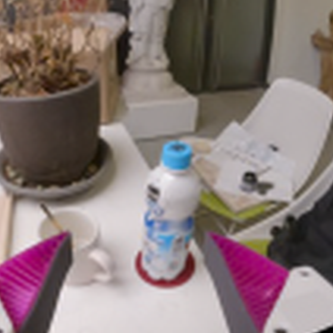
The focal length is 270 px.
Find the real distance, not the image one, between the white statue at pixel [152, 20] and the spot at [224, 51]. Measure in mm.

1586

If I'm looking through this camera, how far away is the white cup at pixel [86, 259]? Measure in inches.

13.0

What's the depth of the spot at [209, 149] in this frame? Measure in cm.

125.0

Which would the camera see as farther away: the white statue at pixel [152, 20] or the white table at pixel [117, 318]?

white statue

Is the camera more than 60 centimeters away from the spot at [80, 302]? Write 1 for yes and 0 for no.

0

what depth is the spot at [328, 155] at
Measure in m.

2.379

